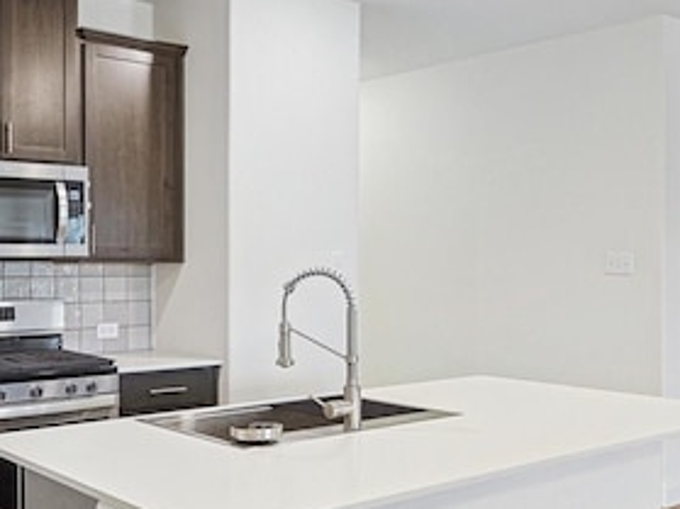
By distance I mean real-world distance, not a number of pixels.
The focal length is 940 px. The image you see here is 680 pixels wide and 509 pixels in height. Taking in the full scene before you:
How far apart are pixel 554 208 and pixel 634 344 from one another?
0.94m

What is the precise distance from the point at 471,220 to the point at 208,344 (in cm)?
237

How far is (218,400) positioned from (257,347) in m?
0.31

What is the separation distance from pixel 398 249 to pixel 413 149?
0.70 metres

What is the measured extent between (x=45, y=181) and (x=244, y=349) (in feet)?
3.86

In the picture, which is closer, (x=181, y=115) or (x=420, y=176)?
(x=181, y=115)

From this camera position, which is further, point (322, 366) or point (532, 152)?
point (532, 152)

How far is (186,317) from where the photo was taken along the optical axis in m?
4.56

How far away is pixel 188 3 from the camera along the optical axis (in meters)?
4.56

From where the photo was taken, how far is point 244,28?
4.35m

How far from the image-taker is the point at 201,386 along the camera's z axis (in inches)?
167

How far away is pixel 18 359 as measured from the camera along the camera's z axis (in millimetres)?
3902

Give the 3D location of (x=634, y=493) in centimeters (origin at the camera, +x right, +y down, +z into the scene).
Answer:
(93, 76, 305)

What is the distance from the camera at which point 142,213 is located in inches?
175

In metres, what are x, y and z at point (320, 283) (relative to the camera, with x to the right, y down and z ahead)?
(-0.10, 0.15, 4.68)

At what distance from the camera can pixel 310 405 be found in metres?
2.88

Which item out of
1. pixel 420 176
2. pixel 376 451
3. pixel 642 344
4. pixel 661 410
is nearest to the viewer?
pixel 376 451

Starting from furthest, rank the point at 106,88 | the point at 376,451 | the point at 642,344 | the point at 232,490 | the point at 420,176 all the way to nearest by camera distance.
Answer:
1. the point at 420,176
2. the point at 642,344
3. the point at 106,88
4. the point at 376,451
5. the point at 232,490

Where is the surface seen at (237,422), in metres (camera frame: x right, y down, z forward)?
(-0.29, 0.48, 2.66)

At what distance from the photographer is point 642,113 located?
5235 millimetres

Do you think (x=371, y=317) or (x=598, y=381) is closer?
(x=598, y=381)

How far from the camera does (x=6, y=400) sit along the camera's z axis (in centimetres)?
353

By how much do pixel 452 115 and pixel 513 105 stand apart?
0.50 meters
